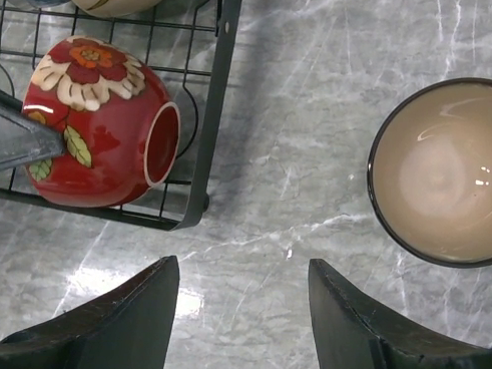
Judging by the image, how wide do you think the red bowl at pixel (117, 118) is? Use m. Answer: Best guess: 0.088 m.
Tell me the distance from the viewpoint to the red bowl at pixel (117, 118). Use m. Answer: About 0.230 m from the camera.
